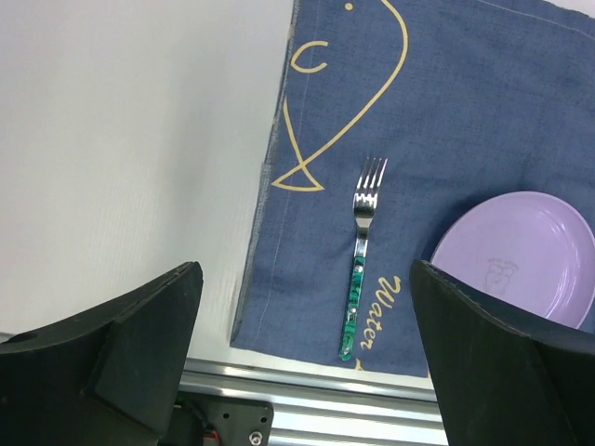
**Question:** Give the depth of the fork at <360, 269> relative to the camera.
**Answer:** 37.0 centimeters

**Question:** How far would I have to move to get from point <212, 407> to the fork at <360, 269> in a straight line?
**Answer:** 21.2 centimeters

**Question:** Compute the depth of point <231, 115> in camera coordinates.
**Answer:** 33.8 centimeters

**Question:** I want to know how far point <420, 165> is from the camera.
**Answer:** 36.9 centimeters

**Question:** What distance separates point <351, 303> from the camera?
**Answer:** 37.5 centimeters

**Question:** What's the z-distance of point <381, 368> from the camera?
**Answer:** 39.7 centimeters

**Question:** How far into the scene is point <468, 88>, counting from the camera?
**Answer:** 35.9 centimeters

